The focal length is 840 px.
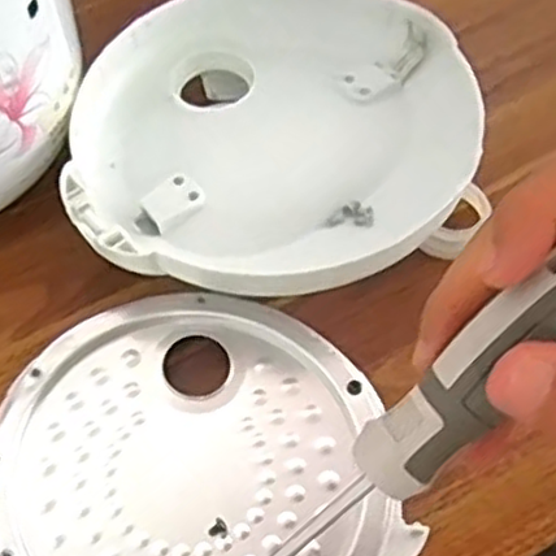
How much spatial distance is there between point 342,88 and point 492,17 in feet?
0.46

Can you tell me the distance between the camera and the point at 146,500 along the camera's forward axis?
38.0 centimetres

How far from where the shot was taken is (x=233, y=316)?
0.42 meters

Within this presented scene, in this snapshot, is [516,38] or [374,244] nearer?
[374,244]

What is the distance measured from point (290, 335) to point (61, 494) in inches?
5.28

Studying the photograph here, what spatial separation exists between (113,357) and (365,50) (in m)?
0.23

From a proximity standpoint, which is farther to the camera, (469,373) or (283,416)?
(283,416)

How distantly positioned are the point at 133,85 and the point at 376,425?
1.036ft

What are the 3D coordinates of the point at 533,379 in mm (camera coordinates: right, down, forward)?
(59, 24, 194)

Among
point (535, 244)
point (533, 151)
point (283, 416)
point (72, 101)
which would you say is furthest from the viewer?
point (533, 151)

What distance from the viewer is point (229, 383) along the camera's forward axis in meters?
0.41

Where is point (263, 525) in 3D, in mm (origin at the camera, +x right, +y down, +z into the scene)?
(-7, 113, 374)

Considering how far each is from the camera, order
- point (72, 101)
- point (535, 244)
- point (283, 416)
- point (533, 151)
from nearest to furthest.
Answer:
point (535, 244) < point (283, 416) < point (72, 101) < point (533, 151)

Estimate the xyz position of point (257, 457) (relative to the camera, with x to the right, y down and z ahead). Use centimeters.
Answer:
(-1.0, 8.5, 39.1)

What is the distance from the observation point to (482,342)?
211mm

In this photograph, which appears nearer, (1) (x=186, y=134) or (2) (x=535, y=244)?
(2) (x=535, y=244)

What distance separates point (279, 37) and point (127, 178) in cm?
12.3

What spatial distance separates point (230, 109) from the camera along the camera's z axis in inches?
18.78

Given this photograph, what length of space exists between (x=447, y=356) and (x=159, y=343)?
0.739 ft

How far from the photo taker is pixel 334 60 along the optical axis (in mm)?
492

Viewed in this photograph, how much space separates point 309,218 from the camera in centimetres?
44.4

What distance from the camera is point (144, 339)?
0.42 m

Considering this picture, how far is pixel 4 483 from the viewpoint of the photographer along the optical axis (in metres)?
0.37
